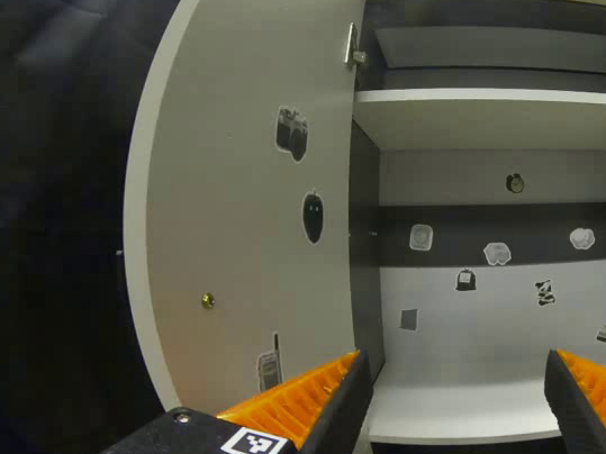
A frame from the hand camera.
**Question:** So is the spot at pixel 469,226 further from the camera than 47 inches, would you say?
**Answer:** no

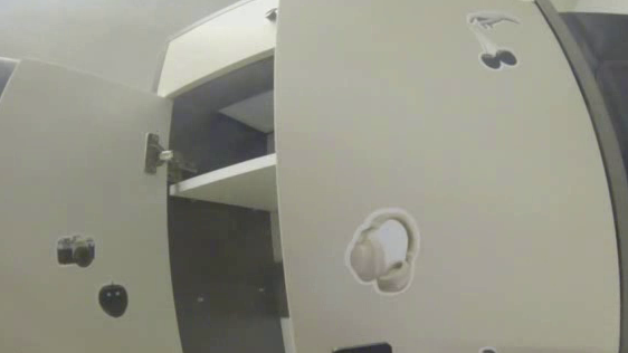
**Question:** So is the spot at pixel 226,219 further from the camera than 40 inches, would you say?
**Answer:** no

